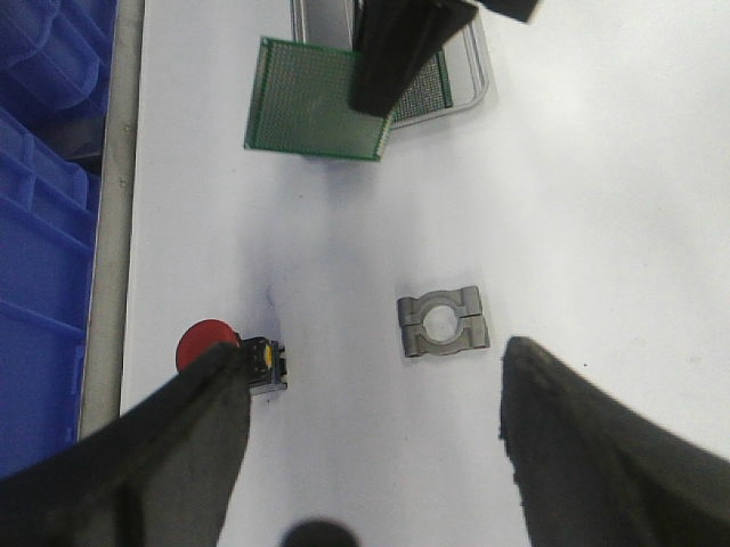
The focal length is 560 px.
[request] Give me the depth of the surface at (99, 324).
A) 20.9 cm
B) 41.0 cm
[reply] B) 41.0 cm
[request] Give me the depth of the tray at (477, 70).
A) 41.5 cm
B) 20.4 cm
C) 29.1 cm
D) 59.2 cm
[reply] A) 41.5 cm
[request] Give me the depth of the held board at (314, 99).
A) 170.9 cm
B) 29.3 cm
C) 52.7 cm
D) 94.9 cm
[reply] B) 29.3 cm
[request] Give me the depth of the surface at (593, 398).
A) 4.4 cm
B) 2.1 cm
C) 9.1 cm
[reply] C) 9.1 cm
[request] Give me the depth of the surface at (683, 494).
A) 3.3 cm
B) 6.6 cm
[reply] B) 6.6 cm
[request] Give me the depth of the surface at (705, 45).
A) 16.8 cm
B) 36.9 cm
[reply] B) 36.9 cm
